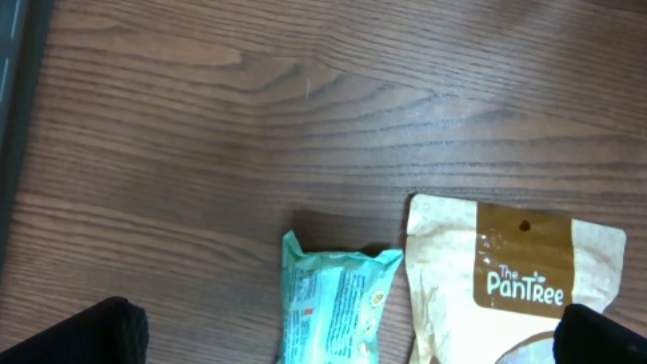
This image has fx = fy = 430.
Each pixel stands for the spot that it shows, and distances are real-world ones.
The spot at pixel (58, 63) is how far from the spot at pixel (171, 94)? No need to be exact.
My estimate is 3 inches.

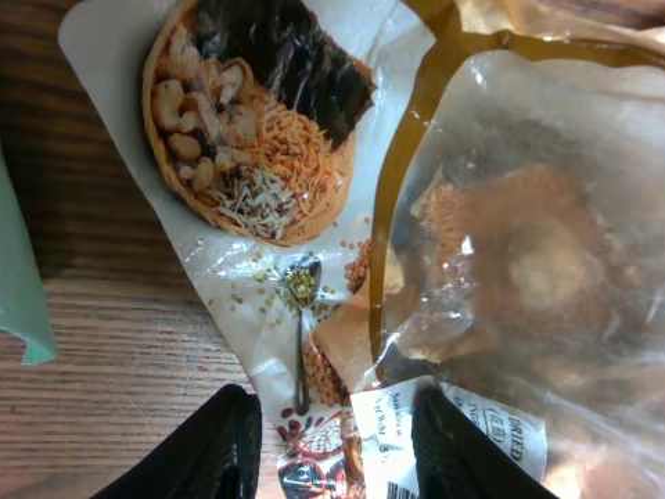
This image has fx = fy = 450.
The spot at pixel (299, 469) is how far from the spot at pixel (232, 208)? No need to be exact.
My estimate is 3 inches.

